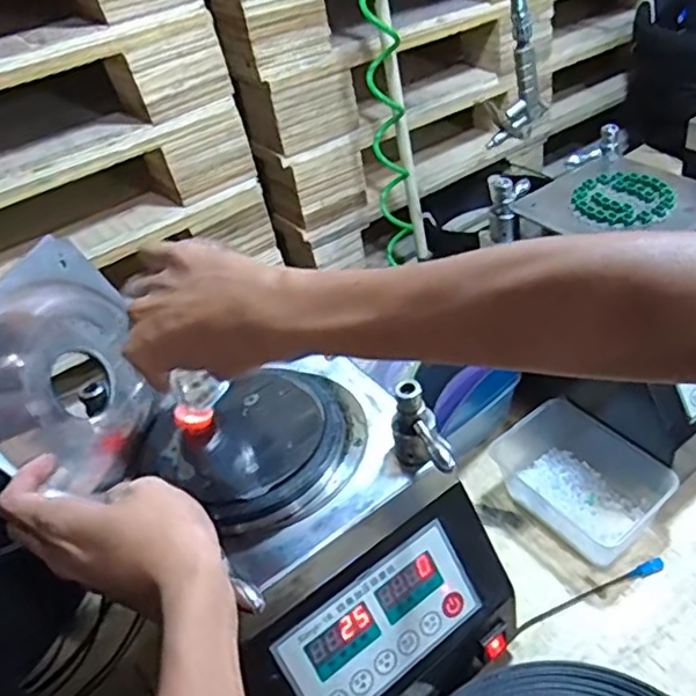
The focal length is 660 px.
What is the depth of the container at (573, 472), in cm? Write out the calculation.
Edges: (515, 423), (645, 528)
Real size: about 18.3 cm
Size in the image = sqrt((645 - 515)^2 + (528 - 423)^2) = 167 px
Distance = focal length * real size / size in the image = 660 * 18.3 / 167 = 72.3 cm
